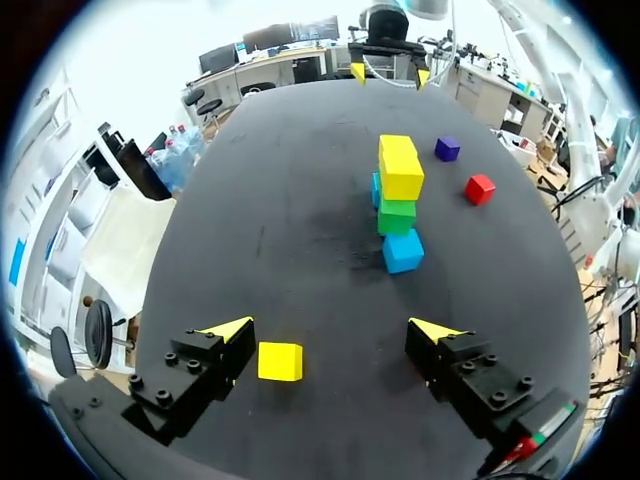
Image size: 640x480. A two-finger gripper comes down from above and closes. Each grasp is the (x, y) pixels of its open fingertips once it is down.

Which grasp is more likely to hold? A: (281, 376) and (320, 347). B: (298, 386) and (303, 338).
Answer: B

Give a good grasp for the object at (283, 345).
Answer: [[256, 358], [314, 362]]

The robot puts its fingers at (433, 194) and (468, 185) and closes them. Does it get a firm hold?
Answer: No

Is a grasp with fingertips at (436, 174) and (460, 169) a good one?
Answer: No

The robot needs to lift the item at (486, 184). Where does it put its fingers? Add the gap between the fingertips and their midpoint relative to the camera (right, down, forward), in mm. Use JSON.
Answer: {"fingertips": [[460, 180], [491, 209]], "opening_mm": 63, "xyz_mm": [206, -71, 239]}

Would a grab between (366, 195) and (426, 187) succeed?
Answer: Yes

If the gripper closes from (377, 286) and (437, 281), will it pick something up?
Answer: No

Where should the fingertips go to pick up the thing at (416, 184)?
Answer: [[368, 194], [425, 192]]

